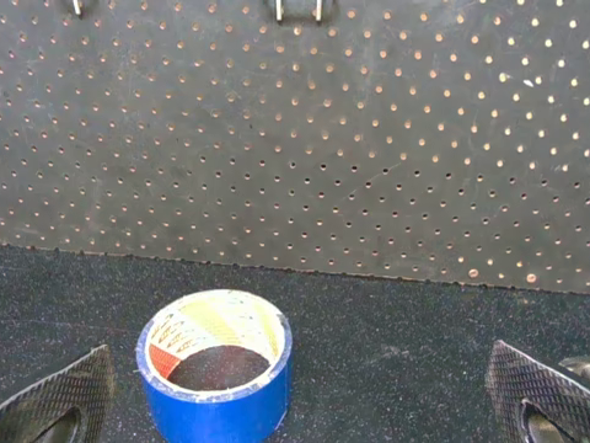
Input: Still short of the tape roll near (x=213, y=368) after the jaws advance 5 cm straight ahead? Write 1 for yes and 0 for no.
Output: 1
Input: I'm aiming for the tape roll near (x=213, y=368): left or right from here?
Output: left
